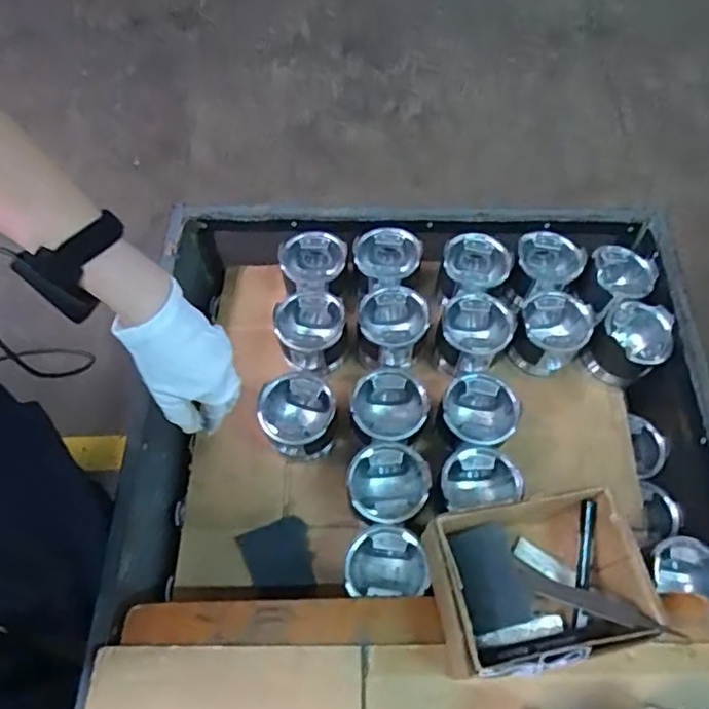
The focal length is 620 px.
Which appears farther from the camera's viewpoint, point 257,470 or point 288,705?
point 257,470

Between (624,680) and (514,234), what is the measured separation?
606 millimetres

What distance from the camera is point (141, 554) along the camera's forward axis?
0.776 metres

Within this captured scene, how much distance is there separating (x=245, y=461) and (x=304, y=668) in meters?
0.292

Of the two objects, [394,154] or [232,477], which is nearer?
[232,477]

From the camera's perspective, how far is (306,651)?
2.141ft

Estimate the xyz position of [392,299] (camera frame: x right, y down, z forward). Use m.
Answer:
(0.053, -0.077, 0.875)

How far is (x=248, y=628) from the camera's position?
0.662 metres

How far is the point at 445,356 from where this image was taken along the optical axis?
0.872m

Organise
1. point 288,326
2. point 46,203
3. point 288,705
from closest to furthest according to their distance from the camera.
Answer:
point 46,203 < point 288,705 < point 288,326

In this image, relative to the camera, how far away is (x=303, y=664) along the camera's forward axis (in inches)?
25.45

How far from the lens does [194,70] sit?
195.4 centimetres

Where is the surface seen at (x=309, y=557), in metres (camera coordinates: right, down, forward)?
(-0.058, 0.264, 0.808)

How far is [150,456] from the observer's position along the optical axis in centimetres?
80.6

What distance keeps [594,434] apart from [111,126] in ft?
6.124

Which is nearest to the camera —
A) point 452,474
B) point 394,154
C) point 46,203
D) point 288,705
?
point 46,203

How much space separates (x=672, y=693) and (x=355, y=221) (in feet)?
2.302

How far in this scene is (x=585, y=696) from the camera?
64.0 centimetres

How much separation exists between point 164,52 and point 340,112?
599mm

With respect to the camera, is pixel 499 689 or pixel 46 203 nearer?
pixel 46 203

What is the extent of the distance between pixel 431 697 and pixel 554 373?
0.467 metres

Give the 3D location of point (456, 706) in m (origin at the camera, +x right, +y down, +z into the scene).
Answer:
(0.103, 0.354, 0.624)

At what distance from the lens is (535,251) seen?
0.947m
